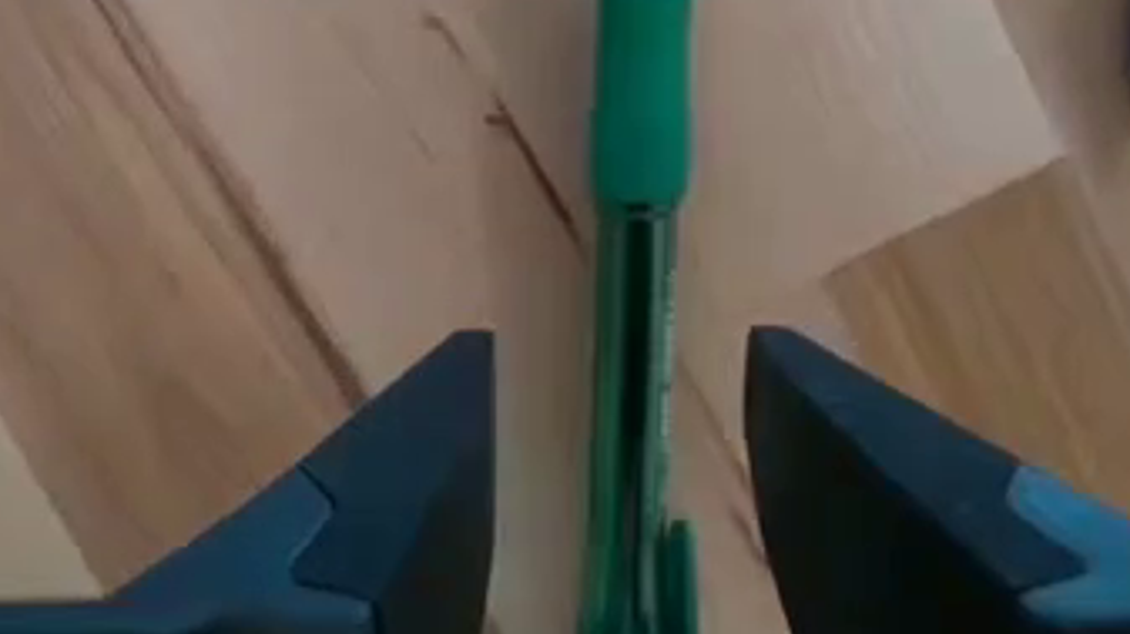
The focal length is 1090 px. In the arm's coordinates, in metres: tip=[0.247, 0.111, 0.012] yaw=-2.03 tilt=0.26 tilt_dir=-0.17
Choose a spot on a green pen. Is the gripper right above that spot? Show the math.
Green pen: pixel (638, 551)
Spot straight below the gripper: (633, 327)
Offset right in the image ≈ 0.001 m
Offset up in the image ≈ -0.027 m
Image right, in the arm's axes = (cos(yaw), sin(yaw)) = (cos(-2.03), sin(-2.03)) = (-0.443, -0.896)
Image up, in the arm's axes = (-sin(yaw), cos(yaw)) = (0.896, -0.443)
Move = offset right * image right + offset up * image up = 0.001 * (-0.443, -0.896) + (-0.027) * (0.896, -0.443) = (-0.025, 0.011) m
New position = tip + move = (0.247, 0.111) + (-0.025, 0.011) = (0.222, 0.122) m
Distance to move = sqrt((-0.025)^2 + 0.011^2) = 0.027 m
Lined up (within 0.02 m)? 0.027 >= 0.02, so no
